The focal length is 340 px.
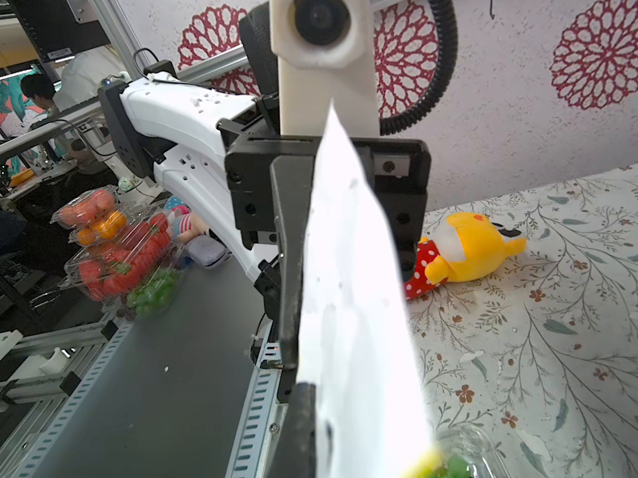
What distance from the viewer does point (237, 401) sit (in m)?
0.50

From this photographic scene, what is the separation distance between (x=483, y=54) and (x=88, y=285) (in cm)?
83.7

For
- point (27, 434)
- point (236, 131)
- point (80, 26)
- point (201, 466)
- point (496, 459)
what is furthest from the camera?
point (80, 26)

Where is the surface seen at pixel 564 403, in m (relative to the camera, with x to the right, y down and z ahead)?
(0.246, 0.152, 0.360)

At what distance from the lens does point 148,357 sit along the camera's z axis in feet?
2.08

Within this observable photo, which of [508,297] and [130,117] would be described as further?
[508,297]

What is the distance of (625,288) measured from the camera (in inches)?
16.71

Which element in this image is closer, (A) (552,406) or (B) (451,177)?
(A) (552,406)

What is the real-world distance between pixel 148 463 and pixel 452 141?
0.70m

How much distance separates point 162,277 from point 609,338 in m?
0.74

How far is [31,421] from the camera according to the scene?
61.7 centimetres

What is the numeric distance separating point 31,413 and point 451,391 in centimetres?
71.8

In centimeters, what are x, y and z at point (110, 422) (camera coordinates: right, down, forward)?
(-32.7, 26.4, 55.2)

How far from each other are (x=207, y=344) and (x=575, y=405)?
51.5cm

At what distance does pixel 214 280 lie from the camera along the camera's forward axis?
0.76 m

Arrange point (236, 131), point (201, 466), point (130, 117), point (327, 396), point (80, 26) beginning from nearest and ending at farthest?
point (327, 396)
point (236, 131)
point (130, 117)
point (201, 466)
point (80, 26)

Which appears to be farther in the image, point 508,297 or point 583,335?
point 508,297

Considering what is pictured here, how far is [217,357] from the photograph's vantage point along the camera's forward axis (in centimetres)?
57.6

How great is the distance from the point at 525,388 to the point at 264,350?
13.79 inches

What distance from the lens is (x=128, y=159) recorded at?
16.83 inches

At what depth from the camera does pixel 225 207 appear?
432mm

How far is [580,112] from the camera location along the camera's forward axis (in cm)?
61.1

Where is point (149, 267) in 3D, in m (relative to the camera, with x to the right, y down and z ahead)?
(-0.353, 0.053, 0.714)
